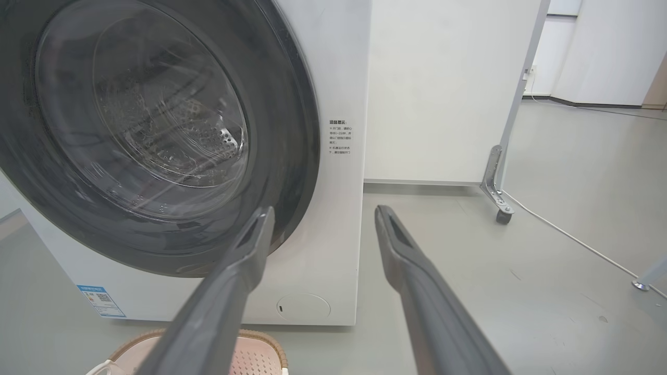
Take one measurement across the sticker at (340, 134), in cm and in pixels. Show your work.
True size ≈ 4.7 cm
Edge pixels: (340, 120), (340, 154)
Size in the image = 154 − 120 = 34 px
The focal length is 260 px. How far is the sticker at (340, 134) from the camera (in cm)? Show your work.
Depth = focal length × true size ÷ size in the image = 260 × 4.7 ÷ 34 = 35.9 cm
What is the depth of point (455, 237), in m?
0.880
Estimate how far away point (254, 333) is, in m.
0.447
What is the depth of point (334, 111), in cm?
33.3
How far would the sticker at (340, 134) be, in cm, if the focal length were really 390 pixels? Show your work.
Depth = focal length × true size ÷ size in the image = 390 × 4.7 ÷ 34 = 53.9 cm
